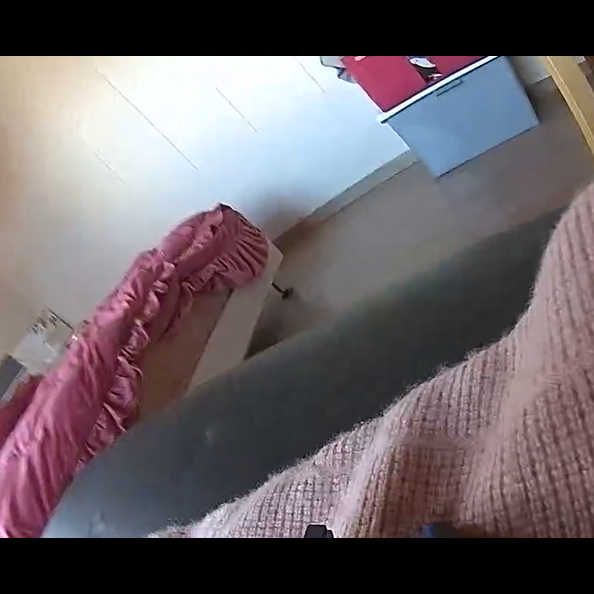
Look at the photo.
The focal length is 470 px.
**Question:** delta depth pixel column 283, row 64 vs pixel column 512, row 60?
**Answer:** 0.277 meters

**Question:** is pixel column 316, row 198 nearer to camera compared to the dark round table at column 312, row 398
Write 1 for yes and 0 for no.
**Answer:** 0

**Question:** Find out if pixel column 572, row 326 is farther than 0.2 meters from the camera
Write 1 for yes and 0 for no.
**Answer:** 0

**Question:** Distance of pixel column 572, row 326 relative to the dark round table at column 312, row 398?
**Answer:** 0.142 meters

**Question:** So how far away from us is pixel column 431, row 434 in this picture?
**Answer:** 0.120 meters

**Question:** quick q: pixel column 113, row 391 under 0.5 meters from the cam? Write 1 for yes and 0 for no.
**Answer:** 0

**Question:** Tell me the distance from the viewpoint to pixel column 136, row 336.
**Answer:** 1.144 meters

